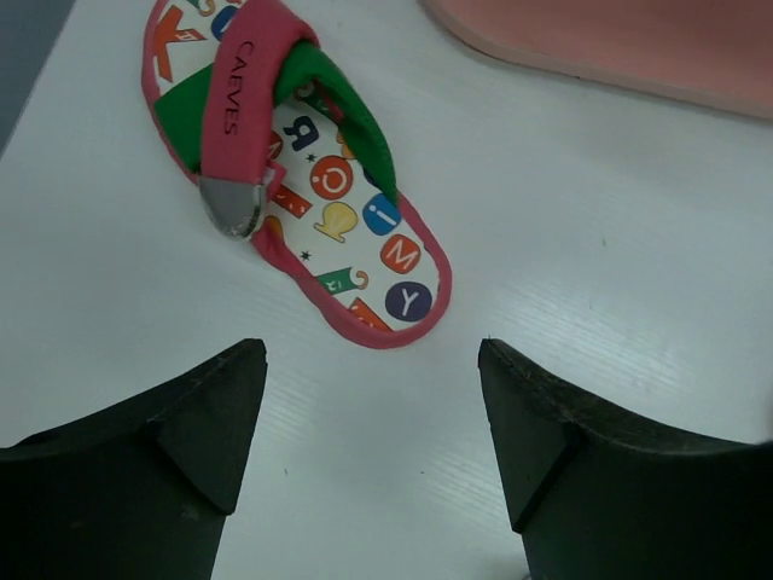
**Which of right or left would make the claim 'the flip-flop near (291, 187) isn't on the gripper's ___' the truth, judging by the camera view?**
right

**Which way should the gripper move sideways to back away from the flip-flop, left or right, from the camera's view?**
right

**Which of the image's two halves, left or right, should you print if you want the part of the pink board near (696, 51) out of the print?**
left

